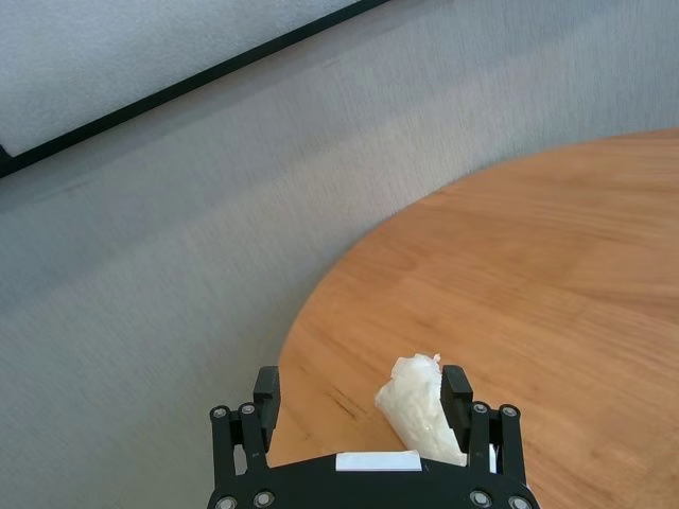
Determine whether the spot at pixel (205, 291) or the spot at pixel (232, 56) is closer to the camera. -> spot at pixel (232, 56)
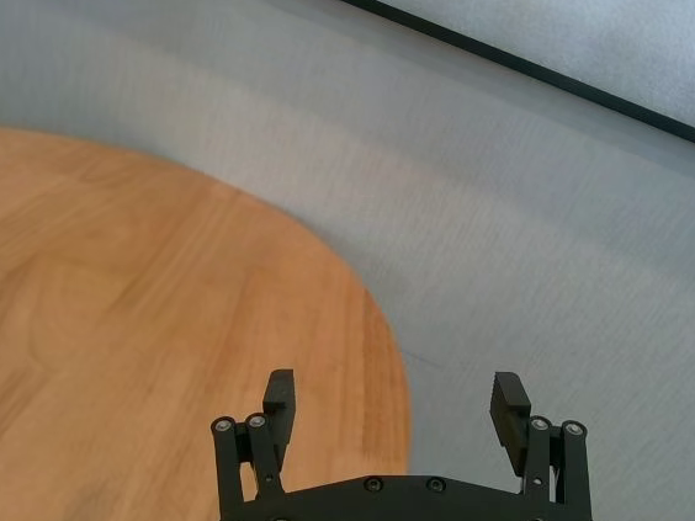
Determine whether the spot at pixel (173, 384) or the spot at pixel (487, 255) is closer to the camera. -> spot at pixel (173, 384)
